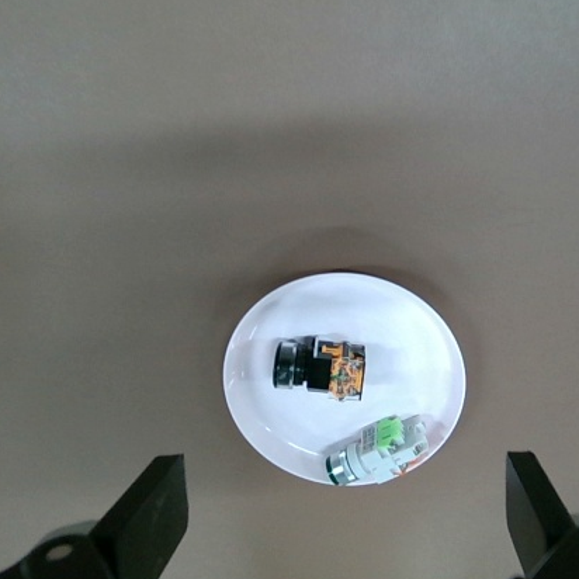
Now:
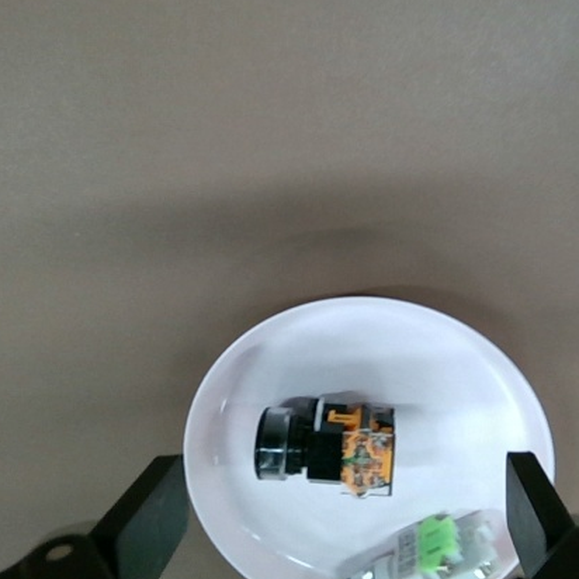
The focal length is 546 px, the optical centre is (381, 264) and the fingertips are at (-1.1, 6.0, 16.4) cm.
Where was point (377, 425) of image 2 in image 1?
[353, 355]
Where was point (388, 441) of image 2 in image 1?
[360, 366]
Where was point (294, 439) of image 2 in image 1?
[299, 362]
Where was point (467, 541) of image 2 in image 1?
[408, 432]
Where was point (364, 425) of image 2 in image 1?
[345, 354]
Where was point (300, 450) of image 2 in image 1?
[303, 369]
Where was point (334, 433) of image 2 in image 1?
[326, 359]
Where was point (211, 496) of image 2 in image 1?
[240, 400]
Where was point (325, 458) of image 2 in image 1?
[319, 376]
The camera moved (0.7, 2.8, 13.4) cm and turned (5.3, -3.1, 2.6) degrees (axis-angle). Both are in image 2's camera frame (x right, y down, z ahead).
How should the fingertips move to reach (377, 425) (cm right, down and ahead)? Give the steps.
Same point in image 1: (353, 355)
Lens distortion: small, but there's too little parallax to triangulate reliably
Estimated depth ~ 26.3 cm
Right of the camera = (x - centre x) * depth / focal length = (377 - 381) * 26.3 / 546 = -0.2 cm
Down from the camera = (y - centre y) * depth / focal length = (425 - 264) * 26.3 / 546 = 7.8 cm
From the fingertips = (right, down, depth) - fingertips = (-0.2, 7.8, 26.3) - (-1.1, 6.0, 16.4) = (0.9, 1.8, 9.9) cm
Between the fingers? no
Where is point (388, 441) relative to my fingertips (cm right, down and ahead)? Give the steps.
Same point in image 1: (360, 366)
Lens distortion: small
With the camera's turn undone = (360, 366) rotated by (-5.3, 3.1, -2.6) degrees = (395, 419)
Disparity in y = 419 - 441 = -22 px
Pixels from centre = 419 - 264 = 155 px
Depth = (focal length * move down - pixels from centre * move ahead) / disparity = (546 * 2.8 - 155 * 13.4) / (-22) = (1528.8 - 2077) / (-22) = -548.2 / (-22) = 24.9 cm
Right of the camera = (x - centre x) * depth / focal length = (388 - 381) * 24.9 / 546 = 0.3 cm
Down from the camera = (y - centre y) * depth / focal length = (441 - 264) * 24.9 / 546 = 8.1 cm
From the fingertips = (right, down, depth) - fingertips = (0.3, 8.1, 24.9) - (-1.1, 6.0, 16.4) = (1.4, 2.1, 8.5) cm
Between the fingers? no
